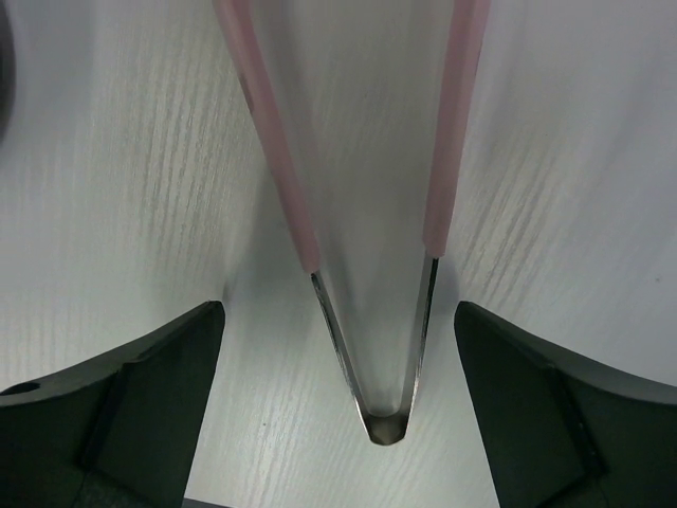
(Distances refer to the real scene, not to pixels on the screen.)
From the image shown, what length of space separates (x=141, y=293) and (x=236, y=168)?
6.2 cm

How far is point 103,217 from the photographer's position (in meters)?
0.143

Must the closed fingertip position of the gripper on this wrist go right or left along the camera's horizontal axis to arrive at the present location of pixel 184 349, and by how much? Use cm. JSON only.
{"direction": "left", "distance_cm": 4.2}

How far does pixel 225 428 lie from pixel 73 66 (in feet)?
0.483

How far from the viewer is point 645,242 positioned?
14.3 centimetres

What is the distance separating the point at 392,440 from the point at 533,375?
0.358 feet

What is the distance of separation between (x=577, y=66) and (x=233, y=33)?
0.102 meters

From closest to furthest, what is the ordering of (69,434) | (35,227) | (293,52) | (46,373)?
(69,434) → (293,52) → (35,227) → (46,373)

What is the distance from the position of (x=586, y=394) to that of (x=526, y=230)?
0.081 metres

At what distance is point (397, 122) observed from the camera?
12.9cm

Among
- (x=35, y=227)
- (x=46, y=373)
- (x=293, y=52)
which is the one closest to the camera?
(x=293, y=52)

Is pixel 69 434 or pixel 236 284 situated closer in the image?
pixel 69 434

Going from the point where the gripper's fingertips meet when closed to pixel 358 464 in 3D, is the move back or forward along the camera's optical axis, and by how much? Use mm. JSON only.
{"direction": "forward", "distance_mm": 39}

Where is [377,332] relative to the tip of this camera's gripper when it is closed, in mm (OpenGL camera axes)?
(15, -9, -10)

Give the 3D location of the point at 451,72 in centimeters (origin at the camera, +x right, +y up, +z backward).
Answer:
(3.2, 5.6, -12.3)

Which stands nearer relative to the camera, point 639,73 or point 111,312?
point 639,73

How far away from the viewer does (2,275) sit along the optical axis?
0.152 m

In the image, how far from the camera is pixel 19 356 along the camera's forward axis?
6.55 inches

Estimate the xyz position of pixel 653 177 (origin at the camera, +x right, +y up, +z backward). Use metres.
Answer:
(0.102, 0.027, -0.134)

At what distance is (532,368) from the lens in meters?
0.090

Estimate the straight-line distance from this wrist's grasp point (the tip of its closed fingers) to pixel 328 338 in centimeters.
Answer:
1.7

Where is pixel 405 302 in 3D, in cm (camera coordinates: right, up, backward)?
(2.3, -1.6, -15.4)

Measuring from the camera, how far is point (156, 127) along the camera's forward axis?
0.428ft

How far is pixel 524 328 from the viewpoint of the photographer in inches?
6.21

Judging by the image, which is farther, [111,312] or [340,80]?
[111,312]

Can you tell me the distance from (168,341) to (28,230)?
0.084 metres

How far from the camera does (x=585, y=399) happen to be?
71 mm
